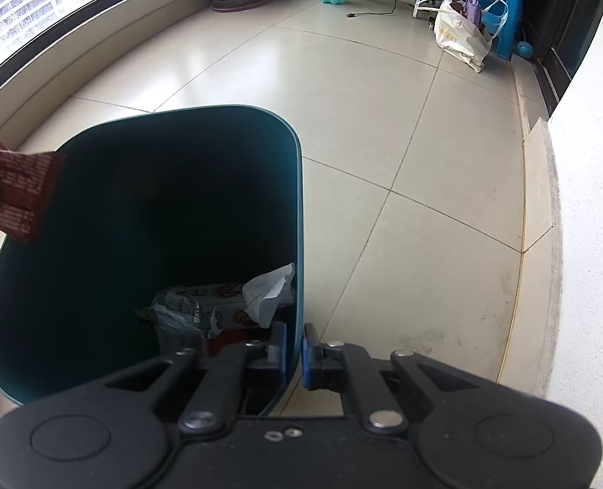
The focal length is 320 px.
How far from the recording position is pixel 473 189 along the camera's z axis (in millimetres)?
553

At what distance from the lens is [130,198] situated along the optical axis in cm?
25.4

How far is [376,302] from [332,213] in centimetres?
16.6

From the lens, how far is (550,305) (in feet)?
1.06

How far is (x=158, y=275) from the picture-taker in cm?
36.1

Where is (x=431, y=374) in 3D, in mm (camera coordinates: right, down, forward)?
(35, 35, 76)

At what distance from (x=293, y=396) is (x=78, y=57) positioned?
3.901 ft

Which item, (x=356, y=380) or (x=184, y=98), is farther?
(x=184, y=98)

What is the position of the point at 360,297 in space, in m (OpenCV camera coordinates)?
(0.085, 0.075, 0.447)

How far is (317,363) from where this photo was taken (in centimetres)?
9.7

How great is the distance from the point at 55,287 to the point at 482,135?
2.719ft

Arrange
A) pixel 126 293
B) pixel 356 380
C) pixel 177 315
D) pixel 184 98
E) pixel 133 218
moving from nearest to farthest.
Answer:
pixel 356 380 → pixel 133 218 → pixel 126 293 → pixel 177 315 → pixel 184 98

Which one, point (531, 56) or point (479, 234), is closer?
point (479, 234)

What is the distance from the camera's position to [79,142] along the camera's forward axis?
19.8 cm

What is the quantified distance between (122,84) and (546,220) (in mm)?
1123

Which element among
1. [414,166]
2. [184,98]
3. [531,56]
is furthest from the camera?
[531,56]

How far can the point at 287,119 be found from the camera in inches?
25.41

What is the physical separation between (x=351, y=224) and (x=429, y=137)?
30.4cm

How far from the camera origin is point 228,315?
36.8 cm

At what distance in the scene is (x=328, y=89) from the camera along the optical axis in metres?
0.71

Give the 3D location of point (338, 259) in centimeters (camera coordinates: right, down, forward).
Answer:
(5.6, 2.3, 47.9)

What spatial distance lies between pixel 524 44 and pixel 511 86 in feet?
1.05

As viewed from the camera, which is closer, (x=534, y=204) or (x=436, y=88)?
(x=534, y=204)
